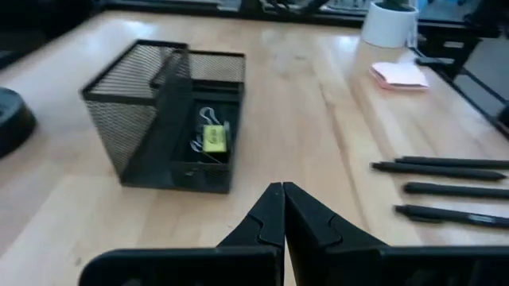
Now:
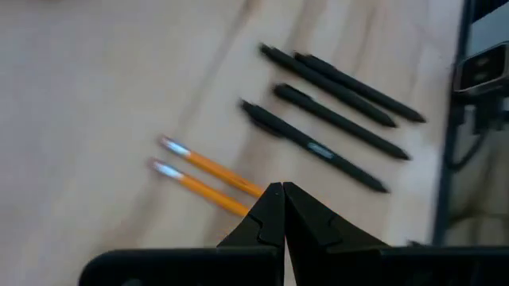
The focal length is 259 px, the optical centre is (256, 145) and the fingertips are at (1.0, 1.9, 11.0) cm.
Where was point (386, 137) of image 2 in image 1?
[505, 187]
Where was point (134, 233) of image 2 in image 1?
out of view
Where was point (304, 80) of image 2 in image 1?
[414, 174]
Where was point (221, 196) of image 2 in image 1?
out of view
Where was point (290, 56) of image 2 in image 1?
[393, 162]
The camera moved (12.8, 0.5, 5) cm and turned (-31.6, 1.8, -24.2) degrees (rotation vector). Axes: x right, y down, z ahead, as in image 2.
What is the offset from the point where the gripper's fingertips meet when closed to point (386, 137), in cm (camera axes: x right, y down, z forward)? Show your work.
In image 1: (505, 187)
Lens distortion: small
With the camera's turn undone = (505, 187) rotated by (31.6, -1.8, 24.2) degrees = (473, 139)
Parallax in x = 473 - 386 = 87 px
Pixels from centre = 473 - 256 = 217 px
Depth = (focal length × move right - pixels from centre × move ahead) / parallax = (259 × 12.8 - 217 × 5) / 87 = (3315.2 - 1085) / 87 = 2230.2 / 87 = 25.6 cm
Right of the camera = (x - centre x) × depth / focal length = (386 - 256) × 25.6 / 259 = 12.8 cm
Down from the camera = (y - centre y) × depth / focal length = (137 - 145) × 25.6 / 259 = -0.8 cm
Offset = (right, down, depth) - fingertips = (12.8, -0.8, 25.6) - (1.0, 1.9, 11.0) = (11.8, -2.7, 14.6) cm
Is that point where the fingertips would close? no
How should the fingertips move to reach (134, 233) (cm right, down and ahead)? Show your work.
In image 1: out of view, so can't triangulate
Depth by eye ≈ 16.6 cm
Right of the camera = (x - centre x) × depth / focal length = (134 - 256) × 16.6 / 259 = -7.8 cm
Down from the camera = (y - centre y) × depth / focal length = (233 - 145) × 16.6 / 259 = 5.6 cm
Offset = (right, down, depth) - fingertips = (-7.8, 5.6, 16.6) - (1.0, 1.9, 11.0) = (-8.8, 3.7, 5.6) cm
Is that point where the fingertips would close? no
